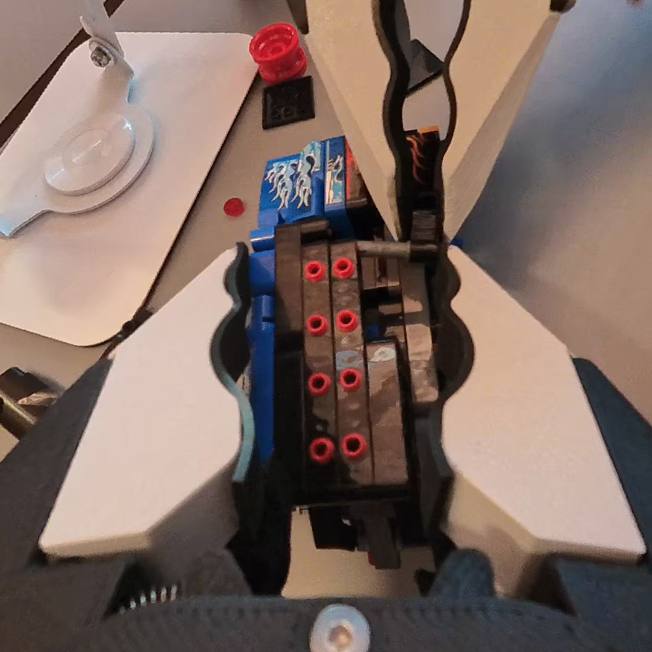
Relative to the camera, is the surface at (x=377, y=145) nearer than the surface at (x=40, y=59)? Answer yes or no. yes
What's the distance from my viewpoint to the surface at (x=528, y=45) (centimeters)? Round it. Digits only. 11
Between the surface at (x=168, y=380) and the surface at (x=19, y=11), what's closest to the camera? surface at (x=168, y=380)
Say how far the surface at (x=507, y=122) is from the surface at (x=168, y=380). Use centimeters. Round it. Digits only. 10
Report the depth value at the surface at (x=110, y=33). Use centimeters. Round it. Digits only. 30
